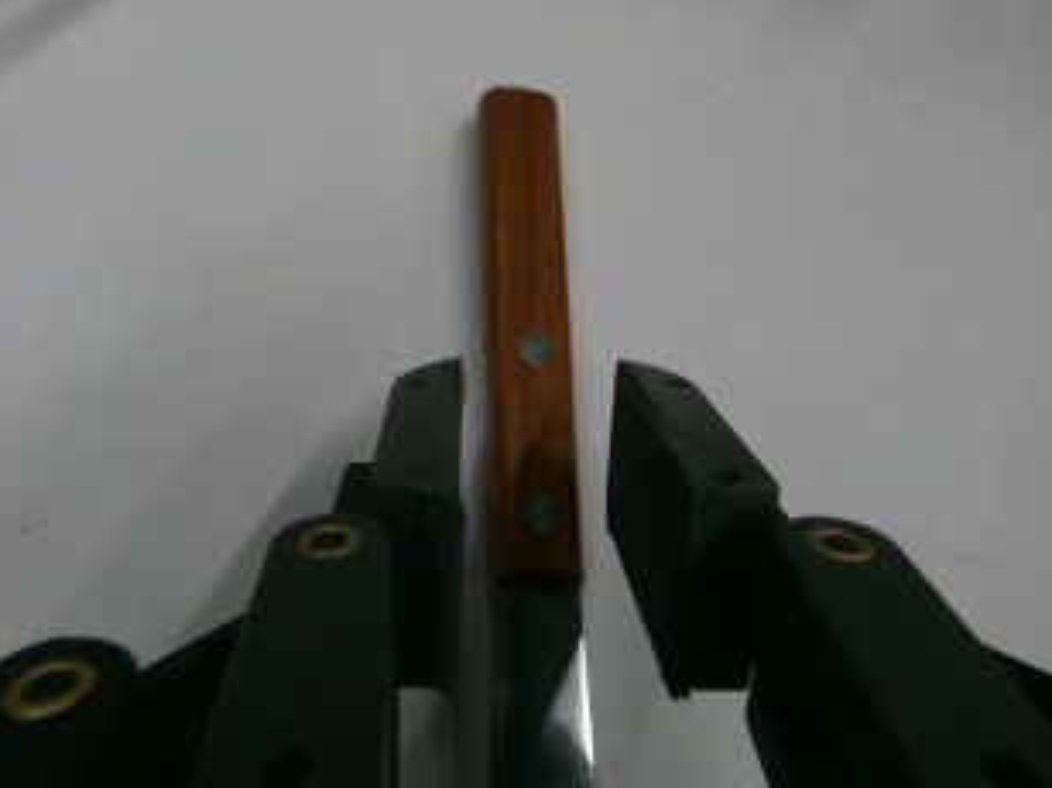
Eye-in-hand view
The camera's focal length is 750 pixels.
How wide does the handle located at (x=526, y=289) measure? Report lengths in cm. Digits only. 1.2
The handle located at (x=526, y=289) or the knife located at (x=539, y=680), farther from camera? handle
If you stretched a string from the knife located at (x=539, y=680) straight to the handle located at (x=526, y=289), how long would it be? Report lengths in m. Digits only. 0.055
